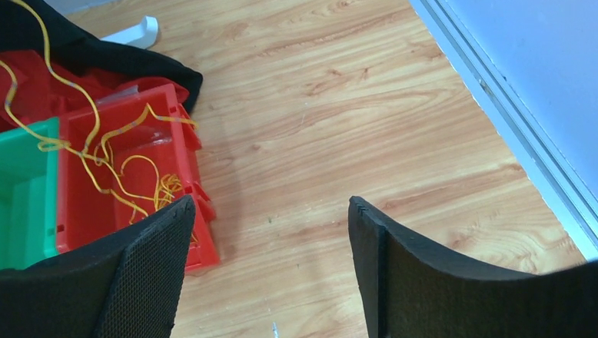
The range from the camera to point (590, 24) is 32.8 cm.
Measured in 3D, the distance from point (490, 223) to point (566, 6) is 23.5 cm.
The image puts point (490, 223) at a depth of 33.2 cm.
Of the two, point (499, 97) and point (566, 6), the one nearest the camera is point (566, 6).
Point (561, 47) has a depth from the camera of 36.3 cm.
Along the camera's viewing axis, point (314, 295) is 31.4 cm out.
